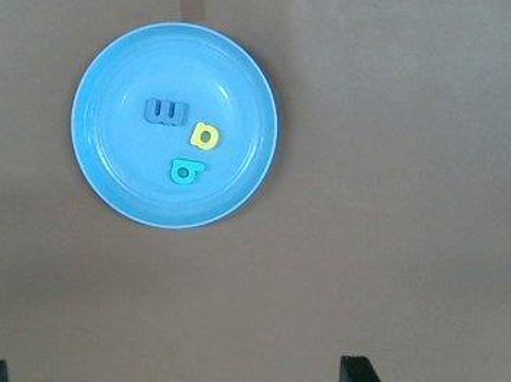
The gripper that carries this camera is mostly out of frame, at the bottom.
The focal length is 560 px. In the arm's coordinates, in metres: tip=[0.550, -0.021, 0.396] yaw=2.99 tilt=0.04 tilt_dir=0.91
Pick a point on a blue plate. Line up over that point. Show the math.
Blue plate: at (173, 121)
Going straight down, the gripper lands at: (209, 172)
Gap right in the image ≈ -0.034 m
Gap up in the image ≈ 0.051 m
Image right, in the arm's axes = (cos(yaw), sin(yaw)) = (cos(2.99), sin(2.99)) = (-0.989, 0.151)
Image up, in the arm's axes = (-sin(yaw), cos(yaw)) = (-0.151, -0.989)
Move = gap right × image right + gap up × image up = -0.034 × (-0.989, 0.151) + 0.051 × (-0.151, -0.989) = (0.026, -0.056) m
Goal = tip + move = (0.550, -0.021) + (0.026, -0.056) = (0.576, -0.077) m
Distance to move = √(0.026² + (-0.056)²) = 0.062 m
Already lined up (within 0.02 m)? 0.062 ≥ 0.02, so no
